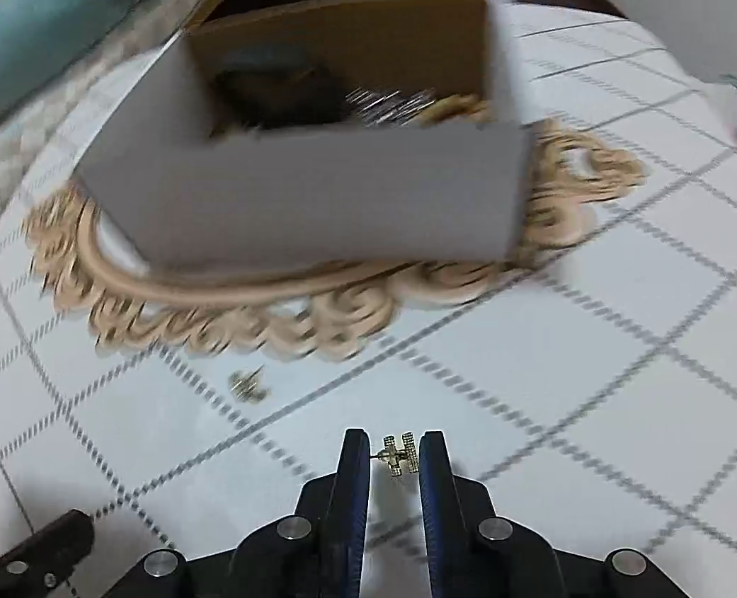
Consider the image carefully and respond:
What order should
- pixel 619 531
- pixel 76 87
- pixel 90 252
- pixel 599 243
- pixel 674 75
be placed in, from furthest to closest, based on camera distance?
pixel 76 87 → pixel 674 75 → pixel 90 252 → pixel 599 243 → pixel 619 531

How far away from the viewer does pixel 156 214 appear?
0.16 m

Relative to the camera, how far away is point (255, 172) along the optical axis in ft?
0.47

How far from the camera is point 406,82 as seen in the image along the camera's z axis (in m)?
0.22

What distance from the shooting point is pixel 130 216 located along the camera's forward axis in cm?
16.5

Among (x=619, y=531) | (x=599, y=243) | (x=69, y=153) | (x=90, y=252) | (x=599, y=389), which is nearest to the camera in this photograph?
(x=619, y=531)

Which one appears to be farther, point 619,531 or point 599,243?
point 599,243

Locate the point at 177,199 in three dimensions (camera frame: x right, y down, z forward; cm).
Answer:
(-7.4, -4.0, 15.6)

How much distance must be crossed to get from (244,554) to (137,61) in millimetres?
483

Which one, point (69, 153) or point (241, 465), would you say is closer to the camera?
point (241, 465)

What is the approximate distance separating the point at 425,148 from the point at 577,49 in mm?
241

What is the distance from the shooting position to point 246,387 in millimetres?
163

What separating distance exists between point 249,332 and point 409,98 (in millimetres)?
154

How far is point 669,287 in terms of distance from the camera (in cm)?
15.7

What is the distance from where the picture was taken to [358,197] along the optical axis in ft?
0.49

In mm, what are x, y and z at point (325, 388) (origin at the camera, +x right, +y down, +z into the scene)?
(-16, 33, 158)

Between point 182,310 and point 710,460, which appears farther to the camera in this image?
point 182,310

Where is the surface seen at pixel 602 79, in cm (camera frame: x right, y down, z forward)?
(15.6, -15.4, 24.0)

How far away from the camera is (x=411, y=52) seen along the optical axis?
0.21m

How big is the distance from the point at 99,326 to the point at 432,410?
0.547ft

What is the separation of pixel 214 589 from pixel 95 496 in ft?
0.43

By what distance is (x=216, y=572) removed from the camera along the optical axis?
62mm

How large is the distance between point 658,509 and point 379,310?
0.13 metres
